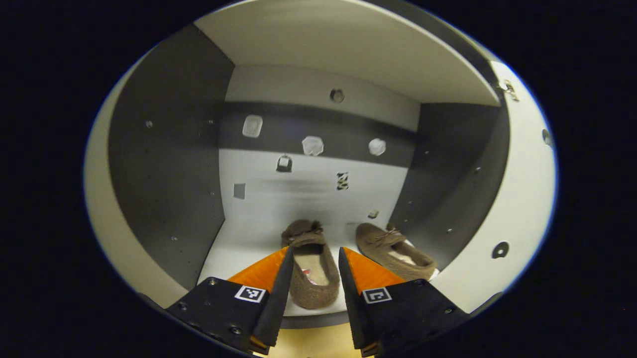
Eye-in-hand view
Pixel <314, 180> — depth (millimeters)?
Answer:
378 millimeters or so.
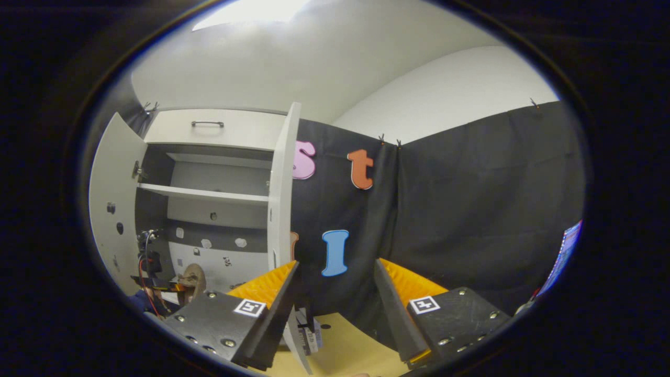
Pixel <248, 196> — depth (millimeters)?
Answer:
373 millimeters or so.
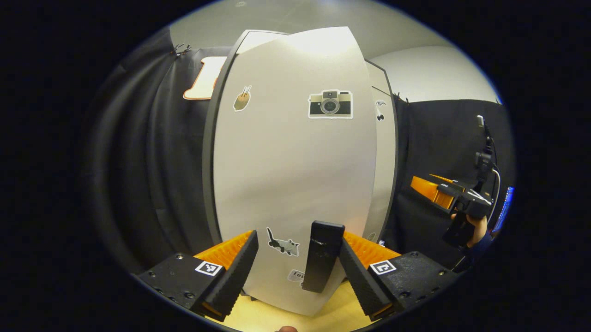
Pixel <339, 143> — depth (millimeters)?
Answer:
130 millimeters or so.
